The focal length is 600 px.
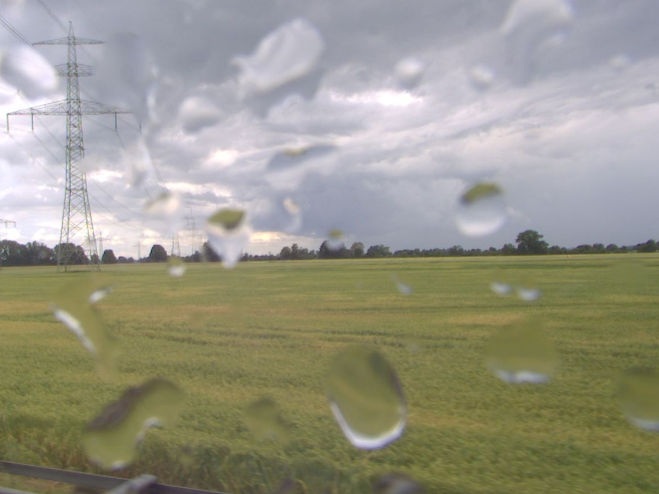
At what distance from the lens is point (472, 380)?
1255 centimetres

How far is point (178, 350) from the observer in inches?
648

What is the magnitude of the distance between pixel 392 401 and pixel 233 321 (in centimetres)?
1451

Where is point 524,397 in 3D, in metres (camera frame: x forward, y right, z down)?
(11.16, 3.38, 2.58)

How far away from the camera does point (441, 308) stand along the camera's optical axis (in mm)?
31492

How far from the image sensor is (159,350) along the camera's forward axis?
651 inches

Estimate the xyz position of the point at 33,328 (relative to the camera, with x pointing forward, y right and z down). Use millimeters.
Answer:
(22792, -11931, 3120)

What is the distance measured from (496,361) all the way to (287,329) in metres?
8.89

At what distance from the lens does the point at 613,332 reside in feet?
70.0

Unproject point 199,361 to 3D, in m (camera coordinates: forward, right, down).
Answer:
(14.22, -3.16, 2.67)

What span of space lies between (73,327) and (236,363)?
11.4 metres

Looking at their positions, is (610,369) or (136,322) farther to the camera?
(136,322)

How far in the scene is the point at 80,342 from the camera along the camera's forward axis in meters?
17.9

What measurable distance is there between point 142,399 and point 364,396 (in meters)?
4.09

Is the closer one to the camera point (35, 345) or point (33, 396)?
point (33, 396)

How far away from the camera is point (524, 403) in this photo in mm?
10705

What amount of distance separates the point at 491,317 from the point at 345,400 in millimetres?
16835

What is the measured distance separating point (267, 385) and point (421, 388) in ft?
9.79

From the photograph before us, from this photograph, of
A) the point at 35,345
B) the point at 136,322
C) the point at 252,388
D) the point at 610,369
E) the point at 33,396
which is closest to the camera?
the point at 33,396

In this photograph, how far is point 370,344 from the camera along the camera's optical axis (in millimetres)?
18508

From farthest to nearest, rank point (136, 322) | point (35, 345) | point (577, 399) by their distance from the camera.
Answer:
1. point (136, 322)
2. point (35, 345)
3. point (577, 399)

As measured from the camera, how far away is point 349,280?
236 feet

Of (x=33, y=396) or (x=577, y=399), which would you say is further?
(x=577, y=399)
